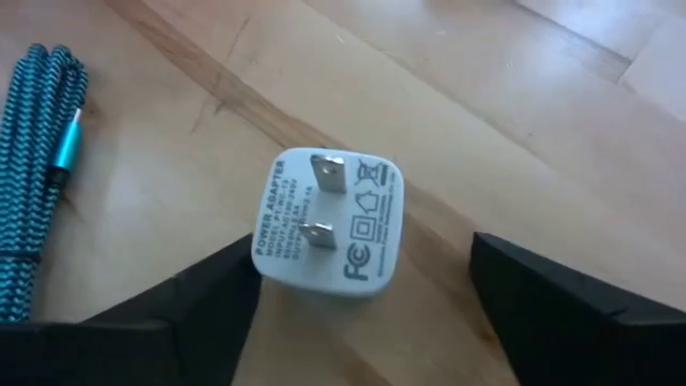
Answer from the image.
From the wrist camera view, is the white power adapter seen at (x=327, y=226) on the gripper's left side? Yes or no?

yes

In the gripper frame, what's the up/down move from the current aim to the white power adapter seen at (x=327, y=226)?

up by 2.3 cm

